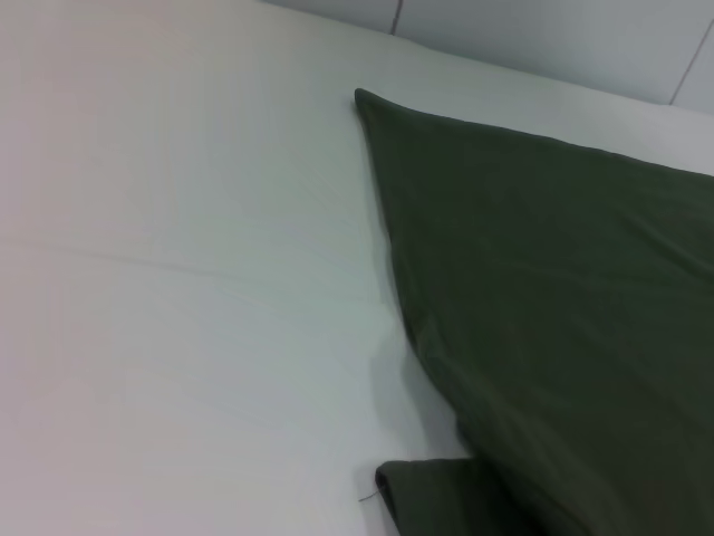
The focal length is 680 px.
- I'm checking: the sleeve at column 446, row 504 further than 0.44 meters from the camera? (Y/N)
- N
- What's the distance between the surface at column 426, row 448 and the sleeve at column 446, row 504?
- approx. 0.03 meters
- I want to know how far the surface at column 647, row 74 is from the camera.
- approx. 0.89 meters
